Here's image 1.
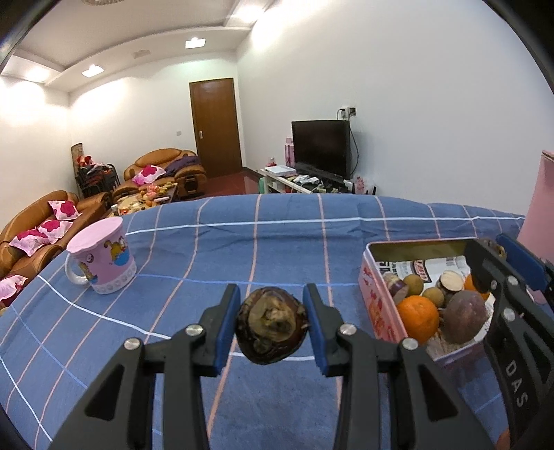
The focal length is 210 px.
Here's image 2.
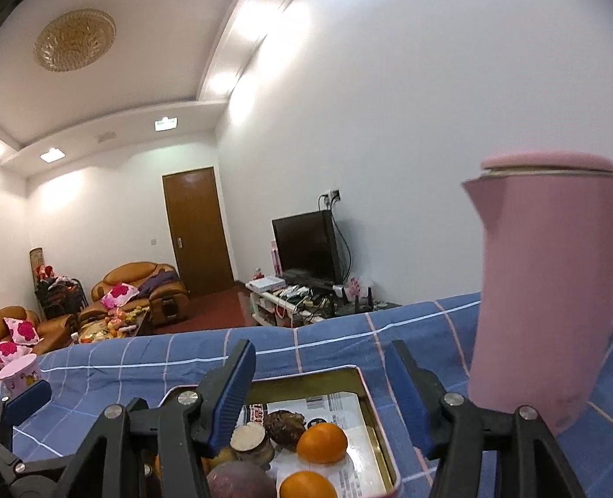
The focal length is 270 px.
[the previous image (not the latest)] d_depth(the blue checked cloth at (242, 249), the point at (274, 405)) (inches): 6.5
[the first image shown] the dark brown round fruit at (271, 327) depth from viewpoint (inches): 3.6
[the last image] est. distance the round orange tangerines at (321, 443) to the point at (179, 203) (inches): 177.7
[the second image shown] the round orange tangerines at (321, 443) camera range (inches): 6.6
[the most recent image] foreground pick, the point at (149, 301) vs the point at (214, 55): point at (214, 55)
